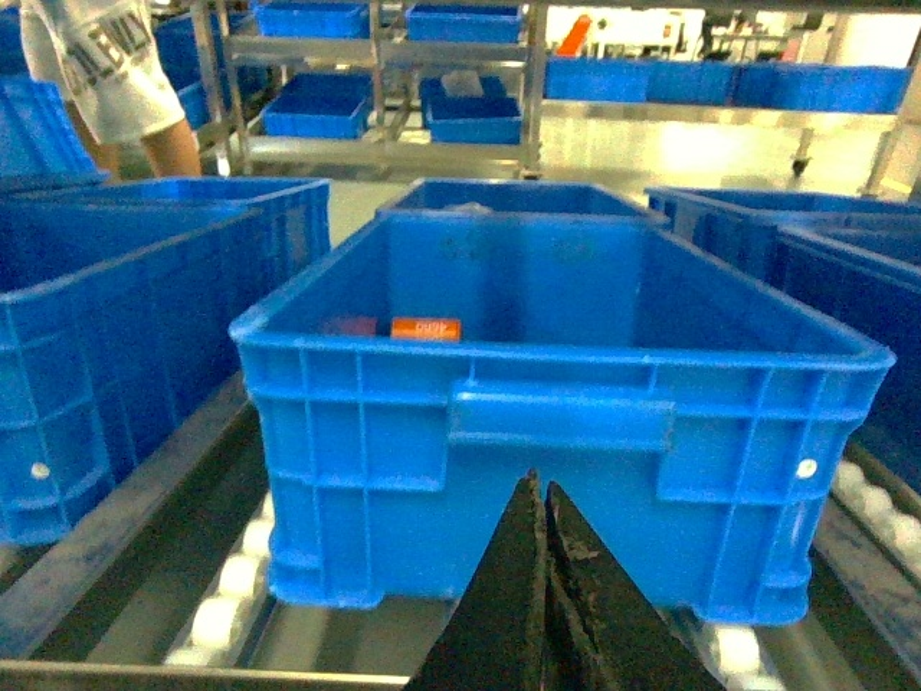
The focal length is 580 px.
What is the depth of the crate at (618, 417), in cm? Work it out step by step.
True span ≈ 29.1 cm
Edges: (255, 403), (853, 427)
Span in the image = √((853 - 255)² + (427 - 403)²) = 598 px
Depth = focal length × true span / span in the image = 580 × 29.1 / 598 = 28.2 cm
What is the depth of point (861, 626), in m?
0.311
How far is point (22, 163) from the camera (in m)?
0.920
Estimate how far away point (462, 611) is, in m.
0.067
